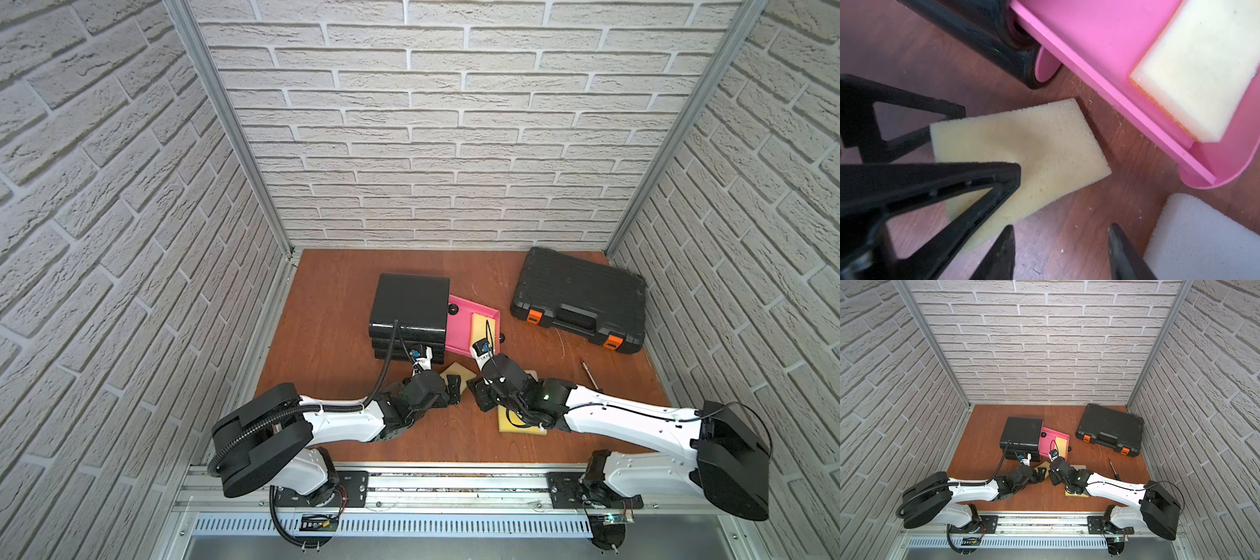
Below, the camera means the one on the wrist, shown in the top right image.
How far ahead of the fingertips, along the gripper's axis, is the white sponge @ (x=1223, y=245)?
approx. 0.028 meters
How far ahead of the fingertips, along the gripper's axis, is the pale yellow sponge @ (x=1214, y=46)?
approx. 0.088 meters
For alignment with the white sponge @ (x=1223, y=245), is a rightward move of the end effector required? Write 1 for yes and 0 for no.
1
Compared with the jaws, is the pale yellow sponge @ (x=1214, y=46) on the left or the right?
right
